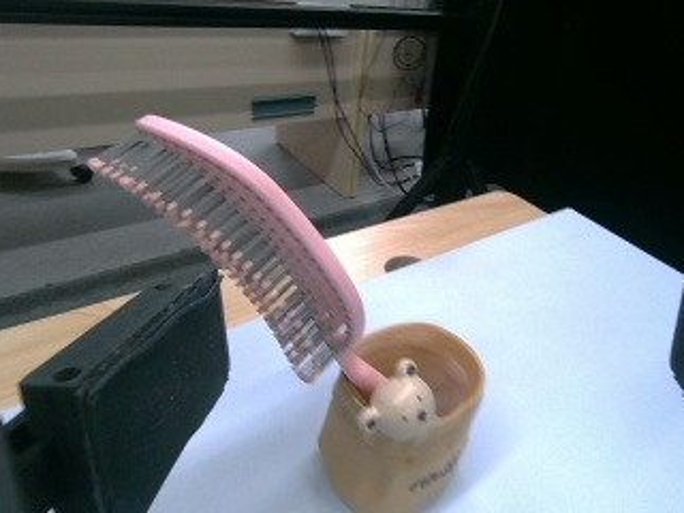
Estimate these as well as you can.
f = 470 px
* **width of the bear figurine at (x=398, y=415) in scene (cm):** 2.7
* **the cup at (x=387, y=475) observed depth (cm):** 22.5
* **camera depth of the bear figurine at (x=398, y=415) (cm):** 19.3
